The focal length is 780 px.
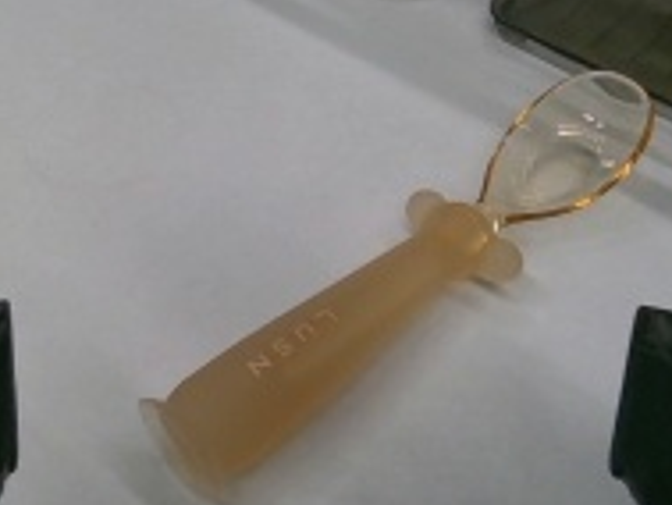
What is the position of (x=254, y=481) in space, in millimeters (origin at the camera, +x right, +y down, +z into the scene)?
(-14, 39, 131)

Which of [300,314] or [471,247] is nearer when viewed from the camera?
[300,314]

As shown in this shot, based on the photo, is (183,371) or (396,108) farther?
(396,108)

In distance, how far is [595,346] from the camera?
0.508 feet

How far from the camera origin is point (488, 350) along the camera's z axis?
153 mm

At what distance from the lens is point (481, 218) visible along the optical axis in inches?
6.46

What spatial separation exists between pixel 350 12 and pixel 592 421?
0.132 m

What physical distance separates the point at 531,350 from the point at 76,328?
8.9 cm

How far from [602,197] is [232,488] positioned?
106 mm

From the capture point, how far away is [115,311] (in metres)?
0.152

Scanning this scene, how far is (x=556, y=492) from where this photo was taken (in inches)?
5.30

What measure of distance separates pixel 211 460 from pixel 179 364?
0.028m

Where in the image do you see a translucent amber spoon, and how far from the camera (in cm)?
[375,325], 14.2 cm

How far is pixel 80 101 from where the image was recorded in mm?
192

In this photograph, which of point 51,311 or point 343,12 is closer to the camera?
point 51,311

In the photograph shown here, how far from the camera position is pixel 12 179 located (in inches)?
6.83

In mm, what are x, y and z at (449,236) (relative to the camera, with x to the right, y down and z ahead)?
(22, -3, 162)

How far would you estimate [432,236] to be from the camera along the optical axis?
6.41 inches
